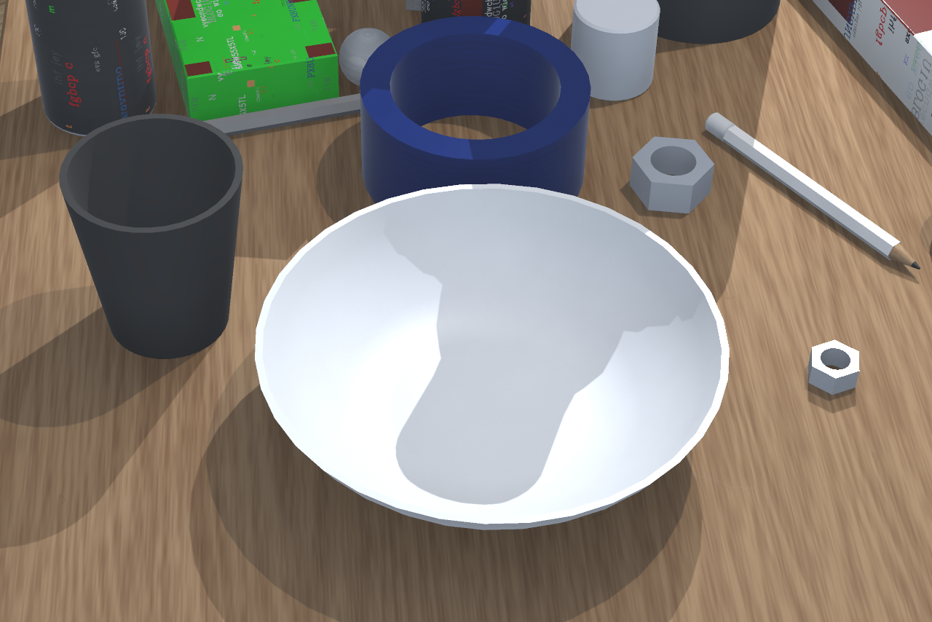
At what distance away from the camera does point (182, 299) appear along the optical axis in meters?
0.785

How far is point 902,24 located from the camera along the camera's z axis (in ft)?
3.033

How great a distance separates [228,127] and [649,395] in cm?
25.3

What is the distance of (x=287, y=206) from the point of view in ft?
2.893

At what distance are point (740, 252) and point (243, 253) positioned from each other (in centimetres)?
21.9

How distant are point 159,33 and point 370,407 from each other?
278 mm

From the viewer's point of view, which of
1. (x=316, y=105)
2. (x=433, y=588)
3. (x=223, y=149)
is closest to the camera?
(x=433, y=588)

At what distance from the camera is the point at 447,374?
80.4cm

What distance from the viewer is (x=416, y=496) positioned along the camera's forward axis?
29.51 inches

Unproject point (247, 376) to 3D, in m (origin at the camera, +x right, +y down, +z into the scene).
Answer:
(-0.090, 0.027, 0.807)

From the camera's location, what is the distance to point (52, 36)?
2.856ft

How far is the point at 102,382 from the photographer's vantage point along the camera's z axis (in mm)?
802

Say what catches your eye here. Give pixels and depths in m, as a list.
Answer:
- cylinder [616, 45]: 0.916 m

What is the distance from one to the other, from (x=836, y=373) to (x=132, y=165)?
30.2 centimetres

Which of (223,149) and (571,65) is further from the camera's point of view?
(571,65)

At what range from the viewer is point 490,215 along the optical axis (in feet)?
2.721

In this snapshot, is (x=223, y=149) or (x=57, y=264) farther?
(x=57, y=264)

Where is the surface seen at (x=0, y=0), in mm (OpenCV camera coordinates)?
(-537, -358, 2258)
